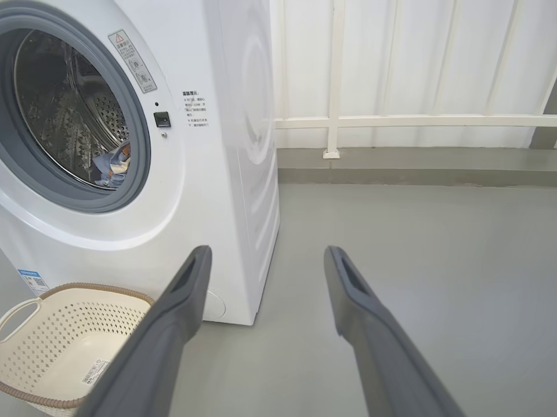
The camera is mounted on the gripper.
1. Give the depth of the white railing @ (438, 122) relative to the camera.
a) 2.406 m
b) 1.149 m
b
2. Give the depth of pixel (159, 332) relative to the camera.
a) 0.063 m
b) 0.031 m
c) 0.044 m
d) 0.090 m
a
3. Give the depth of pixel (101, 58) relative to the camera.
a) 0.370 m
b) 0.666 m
a
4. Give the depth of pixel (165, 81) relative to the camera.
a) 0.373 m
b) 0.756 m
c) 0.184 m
a
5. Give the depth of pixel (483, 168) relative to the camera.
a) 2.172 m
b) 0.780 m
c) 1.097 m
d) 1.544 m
c
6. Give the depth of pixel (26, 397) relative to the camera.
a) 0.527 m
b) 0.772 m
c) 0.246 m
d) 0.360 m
d
